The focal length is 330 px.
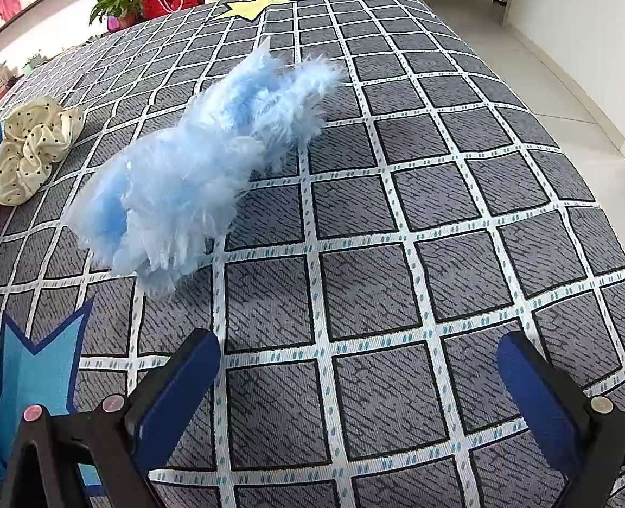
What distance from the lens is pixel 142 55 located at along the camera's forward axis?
30.5cm

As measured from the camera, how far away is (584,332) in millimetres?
100

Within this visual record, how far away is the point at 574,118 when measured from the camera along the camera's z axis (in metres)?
1.087

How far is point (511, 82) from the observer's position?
124.3 cm

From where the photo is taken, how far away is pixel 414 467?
9.3 centimetres

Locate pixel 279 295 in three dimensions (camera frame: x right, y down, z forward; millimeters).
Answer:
(-13, 17, 133)

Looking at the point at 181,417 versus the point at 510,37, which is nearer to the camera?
the point at 181,417

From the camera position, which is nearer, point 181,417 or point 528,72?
point 181,417

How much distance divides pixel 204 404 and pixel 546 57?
6.940 ft

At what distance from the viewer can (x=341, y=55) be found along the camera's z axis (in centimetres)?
24.3

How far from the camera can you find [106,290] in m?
0.142

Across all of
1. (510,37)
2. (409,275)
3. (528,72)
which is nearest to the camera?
(409,275)

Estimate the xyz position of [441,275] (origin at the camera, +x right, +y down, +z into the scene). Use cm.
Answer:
(5.2, 0.9, 12.8)

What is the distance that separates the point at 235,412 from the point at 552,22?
2.135 meters

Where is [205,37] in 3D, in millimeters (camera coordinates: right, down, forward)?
(-131, -241, 310)

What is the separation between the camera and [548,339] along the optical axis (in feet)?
0.338

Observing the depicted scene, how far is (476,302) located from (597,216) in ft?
0.297

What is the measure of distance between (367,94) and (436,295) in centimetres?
14.5

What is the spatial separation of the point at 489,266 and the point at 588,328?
53mm

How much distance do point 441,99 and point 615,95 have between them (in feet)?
4.992

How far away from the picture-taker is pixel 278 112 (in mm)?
151

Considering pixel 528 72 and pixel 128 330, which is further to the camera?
pixel 528 72

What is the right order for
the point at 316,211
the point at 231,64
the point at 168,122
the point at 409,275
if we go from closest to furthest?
the point at 409,275, the point at 316,211, the point at 168,122, the point at 231,64
